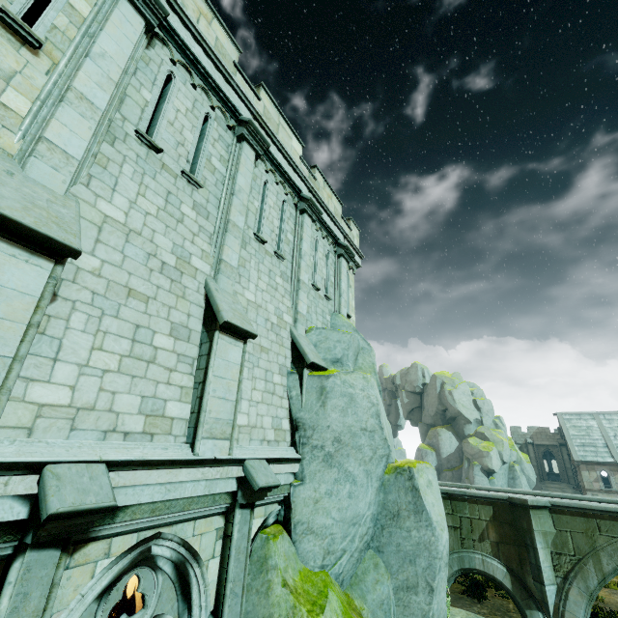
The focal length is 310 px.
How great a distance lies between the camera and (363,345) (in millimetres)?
11508

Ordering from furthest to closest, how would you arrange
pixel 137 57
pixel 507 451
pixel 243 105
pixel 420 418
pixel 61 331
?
pixel 420 418 > pixel 507 451 > pixel 243 105 > pixel 137 57 > pixel 61 331

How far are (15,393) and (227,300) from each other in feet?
11.6

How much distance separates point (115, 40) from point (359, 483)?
10385 mm

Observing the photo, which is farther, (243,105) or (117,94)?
(243,105)

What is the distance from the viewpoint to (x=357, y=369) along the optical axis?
10.7 metres

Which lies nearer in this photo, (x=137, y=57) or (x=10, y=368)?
(x=10, y=368)

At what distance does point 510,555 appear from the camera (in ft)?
45.3

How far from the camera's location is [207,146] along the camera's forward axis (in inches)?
292

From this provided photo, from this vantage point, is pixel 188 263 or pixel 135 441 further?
pixel 188 263

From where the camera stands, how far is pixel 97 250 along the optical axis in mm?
4641

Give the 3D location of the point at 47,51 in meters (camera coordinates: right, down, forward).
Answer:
(-3.99, -3.93, 4.71)

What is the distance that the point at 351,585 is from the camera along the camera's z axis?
6992mm

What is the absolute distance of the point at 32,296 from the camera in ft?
11.4

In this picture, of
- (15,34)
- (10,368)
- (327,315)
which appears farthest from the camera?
(327,315)

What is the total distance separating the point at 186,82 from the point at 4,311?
6.61m

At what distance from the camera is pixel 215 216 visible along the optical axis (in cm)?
728

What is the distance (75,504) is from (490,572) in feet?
58.7

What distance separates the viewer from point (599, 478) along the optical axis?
35.5m

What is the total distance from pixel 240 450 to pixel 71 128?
600 centimetres

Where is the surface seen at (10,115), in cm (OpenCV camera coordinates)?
(-396, -257, 410)

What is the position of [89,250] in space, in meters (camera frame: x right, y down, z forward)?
(-3.24, -0.86, 4.55)

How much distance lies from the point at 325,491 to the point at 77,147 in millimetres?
8142
